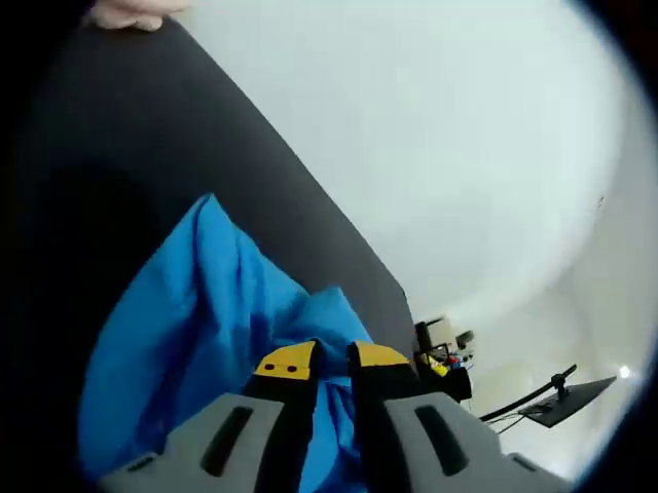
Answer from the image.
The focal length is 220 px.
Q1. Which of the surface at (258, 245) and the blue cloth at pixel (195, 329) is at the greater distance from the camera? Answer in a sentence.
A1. Measured from the camera, the farther of the surface at (258, 245) and the blue cloth at pixel (195, 329) is the surface at (258, 245).

